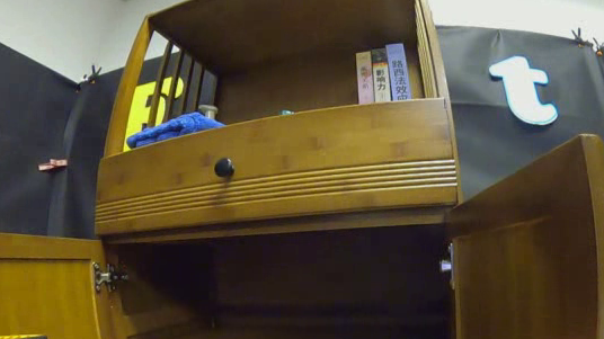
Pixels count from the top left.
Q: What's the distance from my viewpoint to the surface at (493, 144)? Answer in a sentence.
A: From where the picture was taken, the surface at (493, 144) is about 89.1 cm away.
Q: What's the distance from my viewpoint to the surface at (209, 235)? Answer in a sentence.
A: From where the picture was taken, the surface at (209, 235) is about 47.2 cm away.
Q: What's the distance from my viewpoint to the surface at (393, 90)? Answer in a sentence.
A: From where the picture was taken, the surface at (393, 90) is about 67.0 cm away.
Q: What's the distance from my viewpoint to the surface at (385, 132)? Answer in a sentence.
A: From where the picture was taken, the surface at (385, 132) is about 42.2 cm away.
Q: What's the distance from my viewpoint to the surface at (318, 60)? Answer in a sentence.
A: From where the picture was taken, the surface at (318, 60) is about 94.5 cm away.
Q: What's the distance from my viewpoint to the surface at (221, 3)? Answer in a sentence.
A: From where the picture was taken, the surface at (221, 3) is about 70.9 cm away.
